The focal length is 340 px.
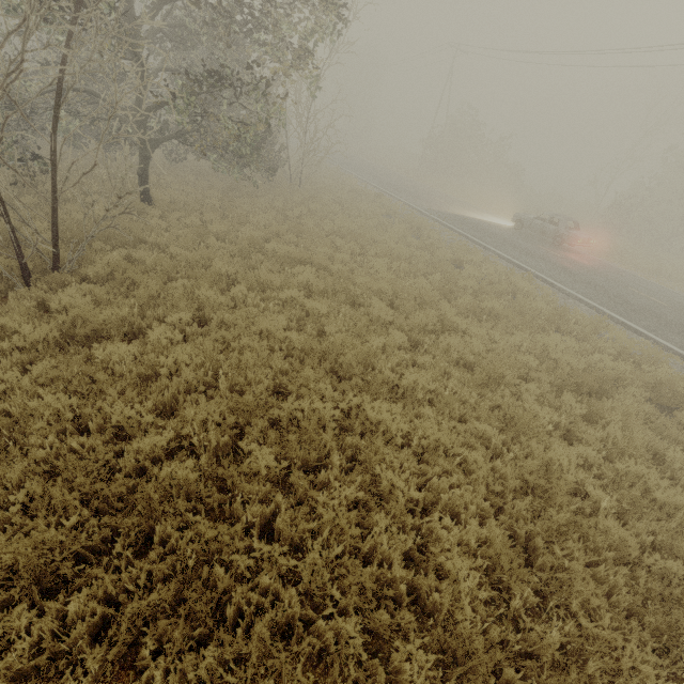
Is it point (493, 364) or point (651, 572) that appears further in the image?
point (493, 364)

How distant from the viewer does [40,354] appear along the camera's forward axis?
17.5ft

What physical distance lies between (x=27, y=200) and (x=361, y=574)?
1268cm

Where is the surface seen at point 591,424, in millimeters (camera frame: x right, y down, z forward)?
(4355, 1446, 5969)

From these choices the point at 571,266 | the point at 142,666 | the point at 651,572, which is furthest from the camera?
the point at 571,266

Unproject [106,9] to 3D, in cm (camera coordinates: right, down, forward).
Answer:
(-486, -687, 706)

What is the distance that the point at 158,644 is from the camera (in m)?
2.87

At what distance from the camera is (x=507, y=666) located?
119 inches

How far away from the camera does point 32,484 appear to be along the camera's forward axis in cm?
361

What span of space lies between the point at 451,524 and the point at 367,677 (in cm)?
177

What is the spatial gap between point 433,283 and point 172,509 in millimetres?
9150

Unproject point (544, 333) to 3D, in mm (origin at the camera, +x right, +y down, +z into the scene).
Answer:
(5330, -211, 9000)

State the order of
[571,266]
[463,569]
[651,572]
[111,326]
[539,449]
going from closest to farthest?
[463,569] → [651,572] → [539,449] → [111,326] → [571,266]

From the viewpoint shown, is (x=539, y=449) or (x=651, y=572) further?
(x=539, y=449)

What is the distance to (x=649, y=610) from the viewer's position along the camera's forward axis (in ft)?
12.2

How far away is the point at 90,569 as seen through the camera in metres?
3.05

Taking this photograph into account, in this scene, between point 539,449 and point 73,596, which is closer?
point 73,596

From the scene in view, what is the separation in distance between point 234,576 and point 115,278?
23.3ft

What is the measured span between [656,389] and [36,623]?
10.6m

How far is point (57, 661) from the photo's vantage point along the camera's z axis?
2.75 meters

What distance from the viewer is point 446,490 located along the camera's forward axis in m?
4.52
